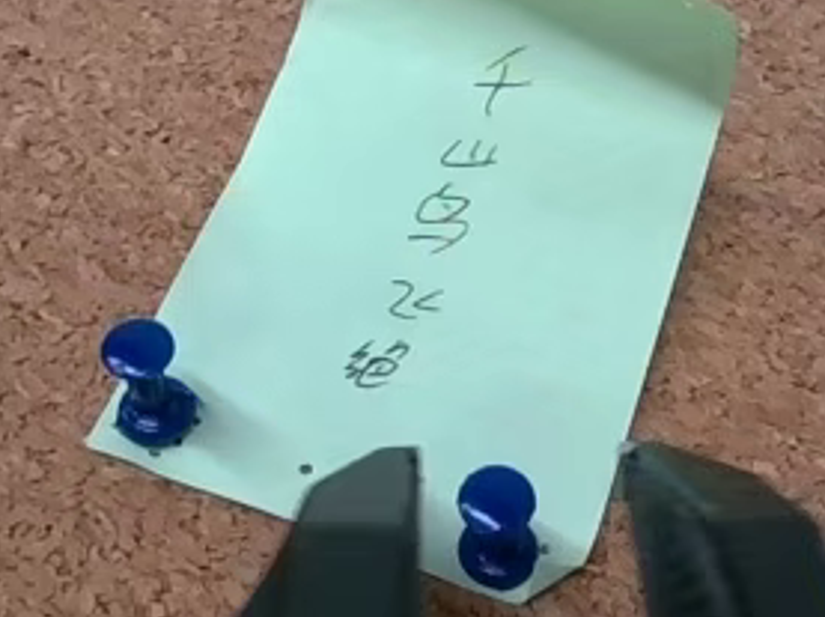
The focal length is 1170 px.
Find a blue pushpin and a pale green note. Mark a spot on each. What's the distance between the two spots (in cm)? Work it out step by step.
Blue pushpin: at (159, 409), depth: about 12.5 cm
Pale green note: at (430, 266), depth: about 14.0 cm
Difference in the image plane: about 3.4 cm
Depth difference = 14.0 - 12.5 = 1.5 cm
Distance = sqrt(difference in the image plane^2 + depth difference^2) = sqrt(3.4^2 + 1.5^2) = 3.7 cm
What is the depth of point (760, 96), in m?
0.162
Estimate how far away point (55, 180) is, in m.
0.147
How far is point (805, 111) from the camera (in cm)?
16.1
